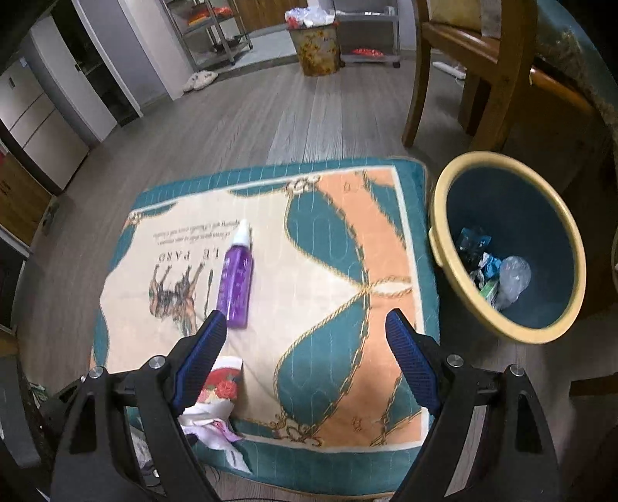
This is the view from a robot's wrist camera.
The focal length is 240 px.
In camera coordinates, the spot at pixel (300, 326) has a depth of 24cm.
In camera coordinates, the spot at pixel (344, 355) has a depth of 21cm.
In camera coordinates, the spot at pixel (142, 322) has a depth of 27cm.
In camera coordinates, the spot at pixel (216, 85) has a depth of 123cm.
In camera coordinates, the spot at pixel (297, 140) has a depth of 73cm.
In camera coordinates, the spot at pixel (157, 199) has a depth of 37cm.
